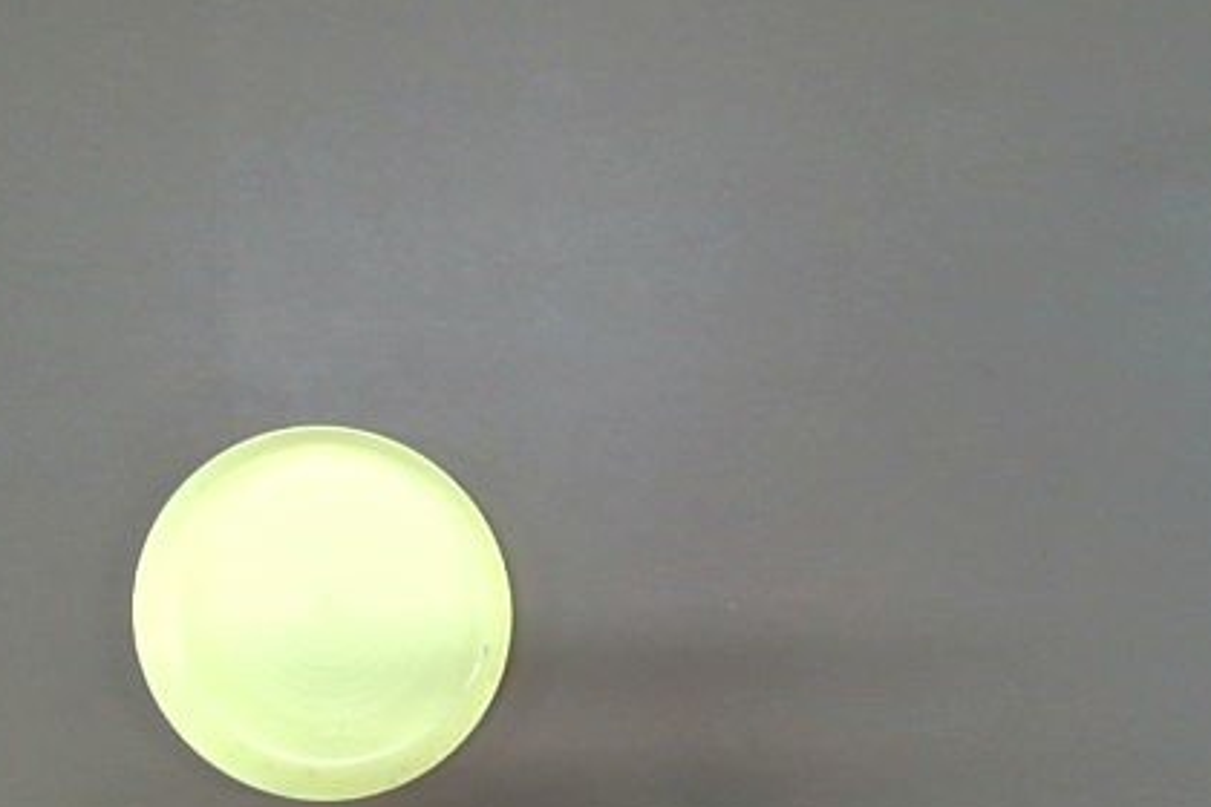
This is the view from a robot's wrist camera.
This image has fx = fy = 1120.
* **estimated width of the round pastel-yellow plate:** 18.7 centimeters
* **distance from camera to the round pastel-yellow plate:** 56.1 centimeters
